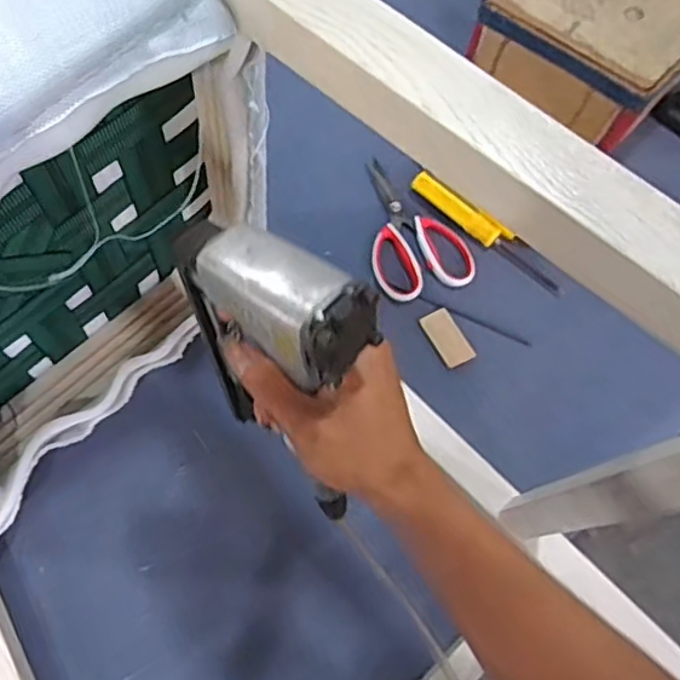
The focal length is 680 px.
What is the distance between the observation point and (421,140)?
327 mm

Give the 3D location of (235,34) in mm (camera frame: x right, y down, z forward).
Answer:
(-59, -175, 368)

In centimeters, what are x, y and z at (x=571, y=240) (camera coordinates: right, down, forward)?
(9.7, -4.5, 31.2)

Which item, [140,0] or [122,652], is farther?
[122,652]

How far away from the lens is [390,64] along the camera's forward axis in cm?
31.7

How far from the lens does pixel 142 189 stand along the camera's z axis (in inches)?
22.05

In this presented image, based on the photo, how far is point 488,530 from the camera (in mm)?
398

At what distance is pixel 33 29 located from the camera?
1.000 feet

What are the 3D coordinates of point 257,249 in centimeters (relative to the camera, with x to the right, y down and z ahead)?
(-4.2, -4.5, 33.8)

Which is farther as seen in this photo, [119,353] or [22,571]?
[119,353]

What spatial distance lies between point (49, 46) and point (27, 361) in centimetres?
38.6

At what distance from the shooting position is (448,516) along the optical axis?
389mm

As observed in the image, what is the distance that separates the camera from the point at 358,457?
373mm

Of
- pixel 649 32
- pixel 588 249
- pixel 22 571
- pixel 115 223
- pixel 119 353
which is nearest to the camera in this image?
pixel 588 249

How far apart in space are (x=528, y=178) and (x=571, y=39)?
0.578 meters

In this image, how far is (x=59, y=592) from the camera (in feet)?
2.114

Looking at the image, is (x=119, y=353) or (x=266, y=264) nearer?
(x=266, y=264)

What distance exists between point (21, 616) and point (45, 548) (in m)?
0.060

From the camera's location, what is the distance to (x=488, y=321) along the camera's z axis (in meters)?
0.786

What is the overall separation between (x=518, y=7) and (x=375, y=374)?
60.0cm

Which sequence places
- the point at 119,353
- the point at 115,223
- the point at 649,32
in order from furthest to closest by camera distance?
the point at 649,32 > the point at 119,353 > the point at 115,223

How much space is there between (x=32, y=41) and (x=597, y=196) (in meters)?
0.273

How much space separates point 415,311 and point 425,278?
4.7 centimetres
